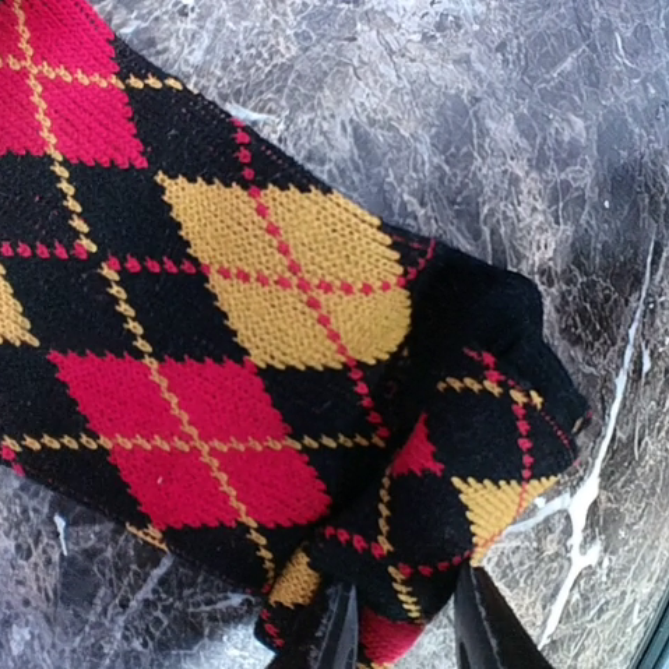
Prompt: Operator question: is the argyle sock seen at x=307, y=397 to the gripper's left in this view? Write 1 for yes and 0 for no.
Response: 1

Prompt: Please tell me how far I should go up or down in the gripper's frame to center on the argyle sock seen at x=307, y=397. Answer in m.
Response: 0.040 m up

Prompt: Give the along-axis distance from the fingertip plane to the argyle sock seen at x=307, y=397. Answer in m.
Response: 0.014 m

